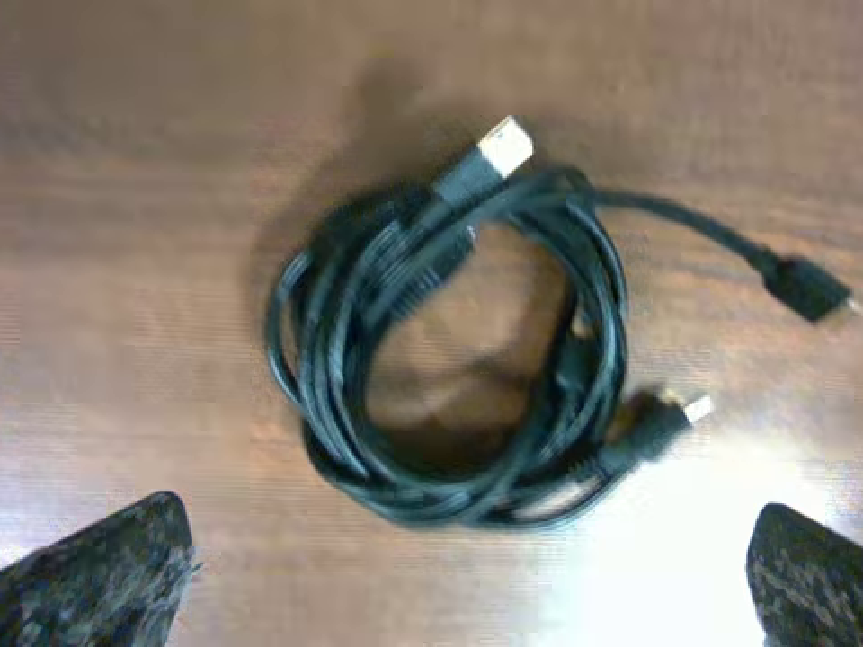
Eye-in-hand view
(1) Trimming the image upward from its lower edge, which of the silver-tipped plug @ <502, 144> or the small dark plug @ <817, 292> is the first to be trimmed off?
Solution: The small dark plug.
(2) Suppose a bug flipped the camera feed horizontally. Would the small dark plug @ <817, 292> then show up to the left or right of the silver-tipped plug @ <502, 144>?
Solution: Left.
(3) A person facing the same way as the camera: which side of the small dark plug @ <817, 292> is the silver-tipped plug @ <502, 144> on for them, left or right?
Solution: Left.
